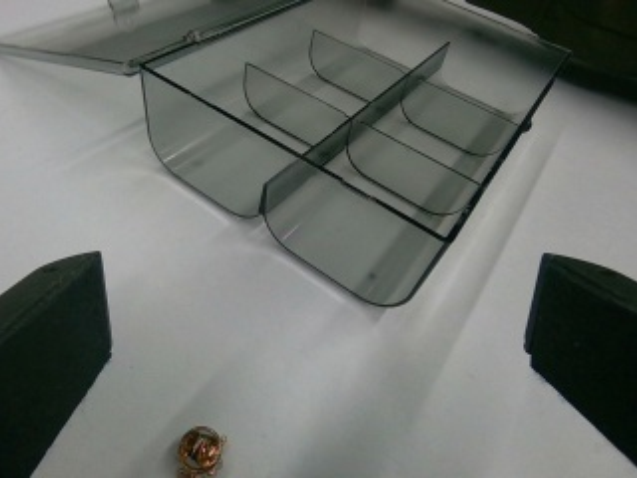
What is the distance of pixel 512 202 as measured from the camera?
221 mm

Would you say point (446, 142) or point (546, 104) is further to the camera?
point (546, 104)

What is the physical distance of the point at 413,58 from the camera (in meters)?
0.28

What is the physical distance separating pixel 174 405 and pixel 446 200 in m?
0.14

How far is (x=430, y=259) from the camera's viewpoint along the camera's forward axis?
0.424ft

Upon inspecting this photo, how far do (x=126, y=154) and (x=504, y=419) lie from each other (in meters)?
0.18

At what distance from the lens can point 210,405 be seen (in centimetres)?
12.6

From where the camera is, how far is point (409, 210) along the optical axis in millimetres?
196

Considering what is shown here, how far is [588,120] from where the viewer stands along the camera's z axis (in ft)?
0.97

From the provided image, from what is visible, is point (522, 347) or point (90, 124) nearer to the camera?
point (522, 347)

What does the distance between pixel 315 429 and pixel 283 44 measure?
0.18 meters

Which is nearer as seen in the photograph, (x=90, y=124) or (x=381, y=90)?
(x=90, y=124)

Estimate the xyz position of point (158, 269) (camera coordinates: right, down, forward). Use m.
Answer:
(-0.058, 0.011, 0.151)

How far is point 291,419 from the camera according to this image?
129mm

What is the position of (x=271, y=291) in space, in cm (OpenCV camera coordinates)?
(-1.7, 1.9, 15.6)

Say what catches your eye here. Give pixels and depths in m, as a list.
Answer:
- small copper-coloured bead (200, 449): 0.113 m

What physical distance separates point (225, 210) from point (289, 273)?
40mm

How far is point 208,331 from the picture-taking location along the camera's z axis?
141 millimetres
